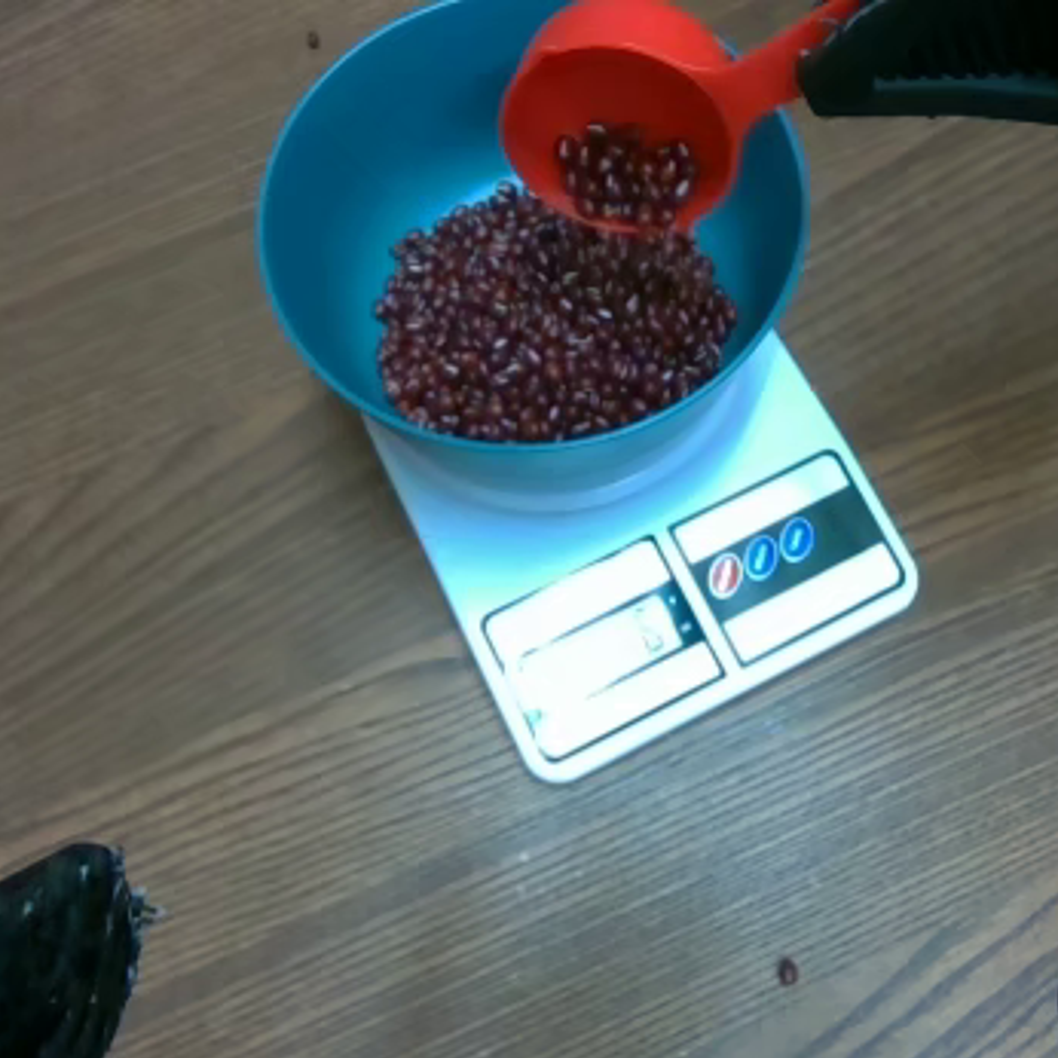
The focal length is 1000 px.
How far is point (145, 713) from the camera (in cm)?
35.7
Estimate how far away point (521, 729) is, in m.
0.336
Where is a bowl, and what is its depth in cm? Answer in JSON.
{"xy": [386, 151], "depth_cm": 34.7}
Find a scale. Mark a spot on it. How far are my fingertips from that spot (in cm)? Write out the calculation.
Where the fingertips would meet: at (609, 905), depth ≈ 9.5 cm
Scale: at (652, 585), depth ≈ 34.8 cm
Ahead = object depth − fingertip depth = 34.8 − 9.5 = 25.3 cm
Right of the fingertips ≈ 1.3 cm
Down from the fingertips ≈ -2.3 cm
Total distance = √(ahead² + right² + down²) = √(25.3² + 1.3² + (-2.3)²) = 25.4 cm
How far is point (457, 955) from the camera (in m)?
0.329
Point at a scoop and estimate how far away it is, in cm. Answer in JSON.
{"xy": [625, 65], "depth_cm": 24.3}
